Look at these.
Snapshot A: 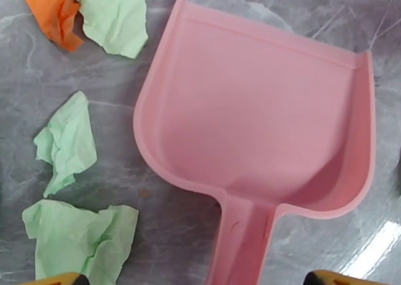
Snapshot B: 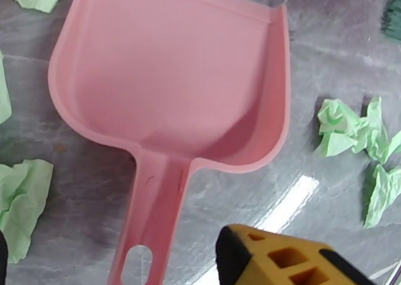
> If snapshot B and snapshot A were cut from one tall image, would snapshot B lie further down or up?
Down.
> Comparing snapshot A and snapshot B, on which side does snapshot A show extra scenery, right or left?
Left.
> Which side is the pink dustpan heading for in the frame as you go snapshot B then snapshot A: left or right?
Right.
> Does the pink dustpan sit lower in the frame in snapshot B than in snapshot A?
No.
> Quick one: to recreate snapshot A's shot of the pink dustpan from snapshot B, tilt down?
No.
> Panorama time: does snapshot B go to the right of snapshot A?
Yes.
